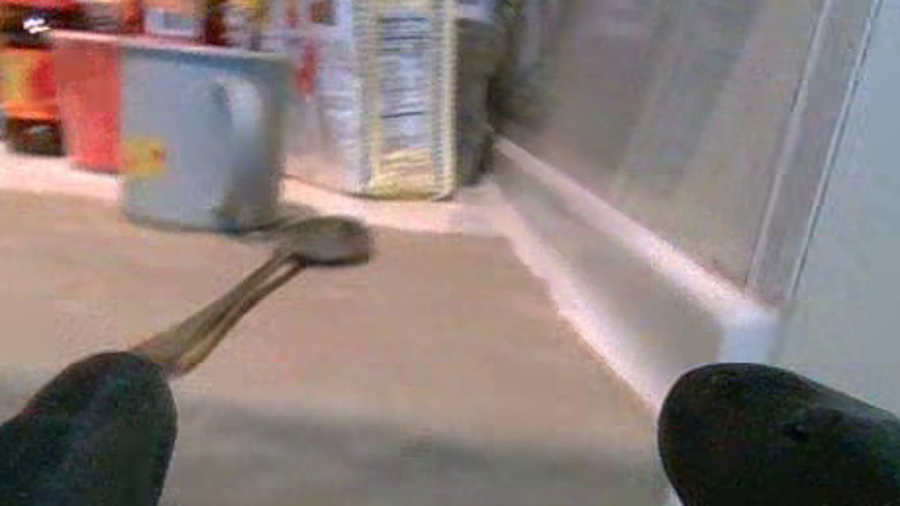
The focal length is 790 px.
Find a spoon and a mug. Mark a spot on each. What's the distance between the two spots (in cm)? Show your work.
Spoon: pixel (318, 242), depth ≈ 34.9 cm
Mug: pixel (200, 106), depth ≈ 34.0 cm
Gap across the image ≈ 7.6 cm
Depth gap = 34.9 − 34.0 = 0.9 cm
Total distance = √(gap across the image² + depth gap²) = √(7.6² + 0.9²) = 7.7 cm
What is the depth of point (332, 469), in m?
0.189
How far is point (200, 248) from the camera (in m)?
0.337
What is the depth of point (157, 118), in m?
0.346
